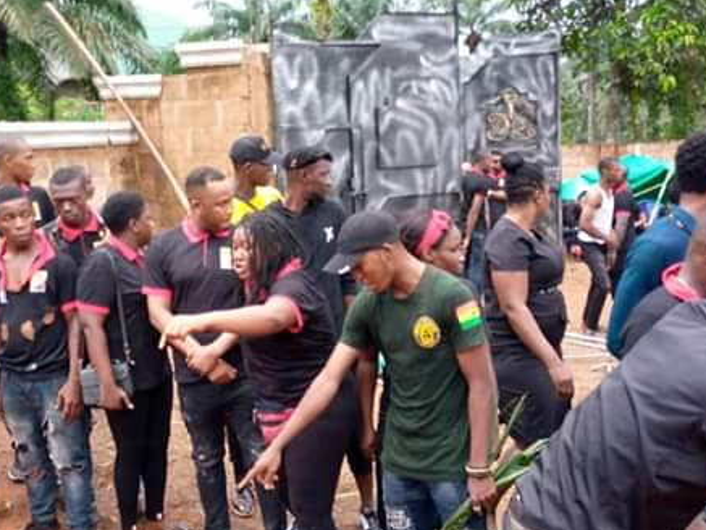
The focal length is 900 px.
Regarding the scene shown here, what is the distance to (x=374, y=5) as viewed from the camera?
29.5 meters

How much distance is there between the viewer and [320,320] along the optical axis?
11.9ft

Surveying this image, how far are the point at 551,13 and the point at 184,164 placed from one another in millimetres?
10148

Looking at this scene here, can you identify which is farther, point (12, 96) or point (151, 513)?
point (12, 96)

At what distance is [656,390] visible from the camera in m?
2.14

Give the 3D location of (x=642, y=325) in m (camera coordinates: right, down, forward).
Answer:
(0.94, 0.20, 2.97)

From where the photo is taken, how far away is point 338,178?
33.8ft

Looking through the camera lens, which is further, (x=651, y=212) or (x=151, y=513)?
(x=651, y=212)

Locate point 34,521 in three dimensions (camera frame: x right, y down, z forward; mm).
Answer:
(-1693, 1362, 4660)

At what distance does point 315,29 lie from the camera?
60.1 feet

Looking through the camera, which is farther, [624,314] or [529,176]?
[529,176]

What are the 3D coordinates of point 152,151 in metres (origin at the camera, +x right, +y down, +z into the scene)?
(-2.07, -1.17, 9.16)

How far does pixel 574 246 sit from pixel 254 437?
10.6 metres

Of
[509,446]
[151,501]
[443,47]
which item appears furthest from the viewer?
[443,47]

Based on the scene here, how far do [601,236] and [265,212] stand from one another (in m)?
5.64

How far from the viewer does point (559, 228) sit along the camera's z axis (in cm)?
1283

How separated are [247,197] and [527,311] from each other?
187 centimetres

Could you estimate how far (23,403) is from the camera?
4.42 m

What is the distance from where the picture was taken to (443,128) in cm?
1138

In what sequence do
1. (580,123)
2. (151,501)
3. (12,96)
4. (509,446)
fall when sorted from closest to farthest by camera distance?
(509,446) < (151,501) < (12,96) < (580,123)

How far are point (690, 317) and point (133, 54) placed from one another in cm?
1799

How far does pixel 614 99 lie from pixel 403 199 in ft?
43.8

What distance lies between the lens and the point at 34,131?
816 cm
